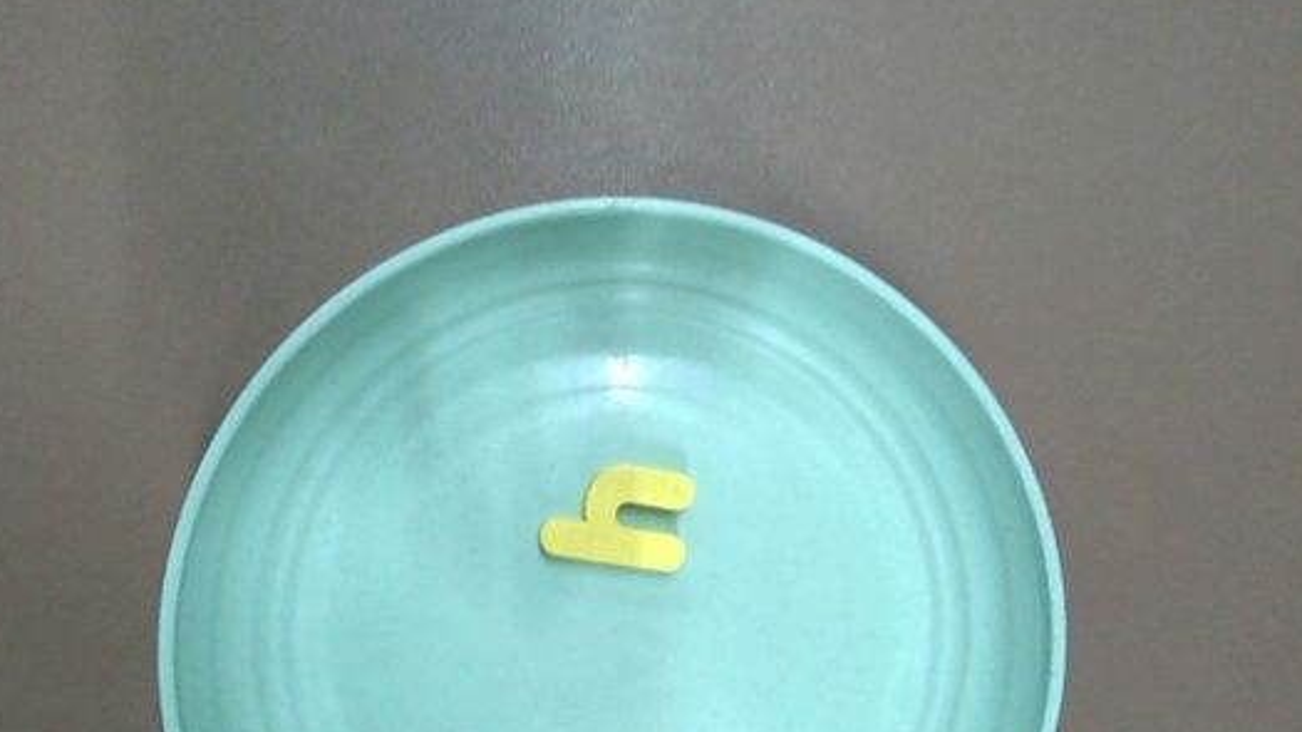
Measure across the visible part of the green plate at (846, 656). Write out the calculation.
Actual size ≈ 19.2 cm
Opposite edges: (174, 545), (1059, 578)
Apparent size = √((1059 − 174)² + (578 − 545)²) = 886 px
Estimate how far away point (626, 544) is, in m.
0.223
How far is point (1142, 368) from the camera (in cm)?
24.2
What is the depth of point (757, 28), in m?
0.227
